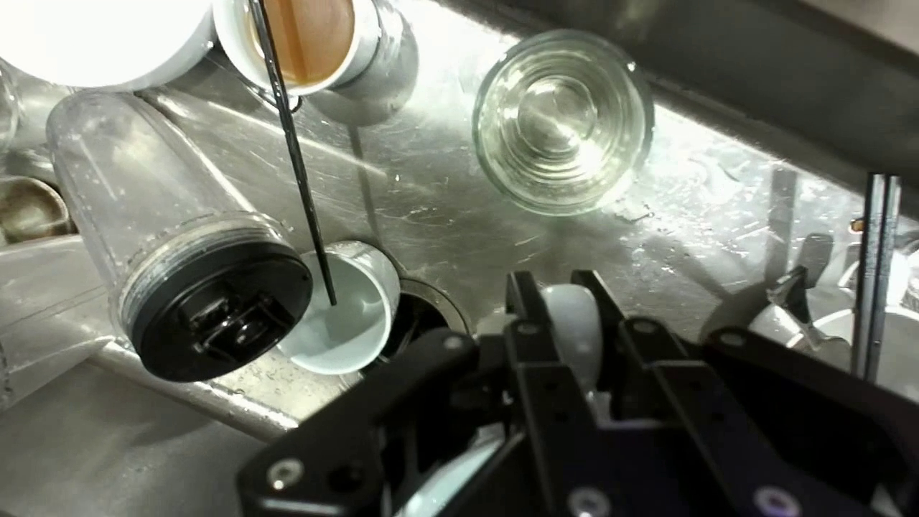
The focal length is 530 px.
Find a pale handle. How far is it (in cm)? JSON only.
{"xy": [574, 324], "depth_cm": 14.0}
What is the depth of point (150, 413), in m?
0.431
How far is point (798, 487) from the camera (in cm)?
7.0
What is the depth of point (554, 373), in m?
0.097
